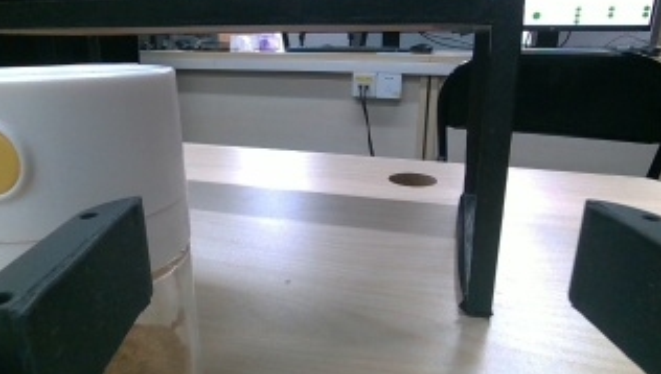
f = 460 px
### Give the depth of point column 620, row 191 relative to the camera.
~1.6 feet

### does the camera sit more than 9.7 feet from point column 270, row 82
nope

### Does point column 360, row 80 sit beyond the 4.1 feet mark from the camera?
yep

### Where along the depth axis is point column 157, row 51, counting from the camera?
~5.7 feet

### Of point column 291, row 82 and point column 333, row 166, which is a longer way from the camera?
point column 291, row 82

